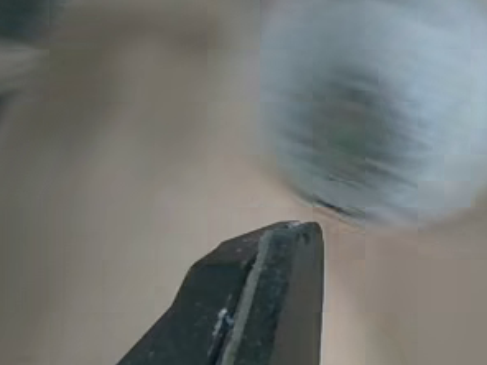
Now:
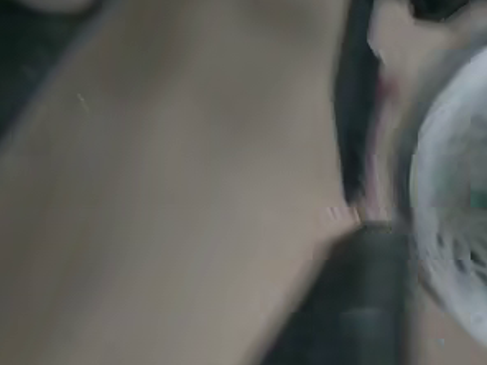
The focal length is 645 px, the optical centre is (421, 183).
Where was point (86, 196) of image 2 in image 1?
[42, 238]
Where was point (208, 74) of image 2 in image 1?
[138, 110]
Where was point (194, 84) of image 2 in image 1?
[127, 121]
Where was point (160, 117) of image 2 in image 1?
[100, 156]
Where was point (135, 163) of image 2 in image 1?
[83, 201]
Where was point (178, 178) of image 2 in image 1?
[126, 207]
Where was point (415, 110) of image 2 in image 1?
moved
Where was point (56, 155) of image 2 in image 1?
[8, 207]
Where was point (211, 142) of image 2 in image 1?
[151, 170]
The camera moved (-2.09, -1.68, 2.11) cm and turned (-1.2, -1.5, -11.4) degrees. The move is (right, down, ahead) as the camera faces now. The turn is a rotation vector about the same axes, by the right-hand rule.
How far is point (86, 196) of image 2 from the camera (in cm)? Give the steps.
Same point in image 1: (42, 238)
Lens distortion: too large to triangulate
Depth ≈ 22.8 cm
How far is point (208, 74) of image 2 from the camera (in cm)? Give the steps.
Same point in image 1: (138, 110)
Lens distortion: small
Corrected for the turn = (138, 110) rotated by (1.2, 1.5, 11.4) degrees = (178, 45)
Parallax in x = 178 - 208 = -30 px
Pixels from centre = 178 - 421 = -243 px
Depth = (focal length × move right - pixels from centre × move ahead) / parallax = (645 × (-2.09) - (-243) × 2.11) / (-30) = (-1348.05 - (-512.73)) / (-30) = -835.32 / (-30) = 27.8 cm
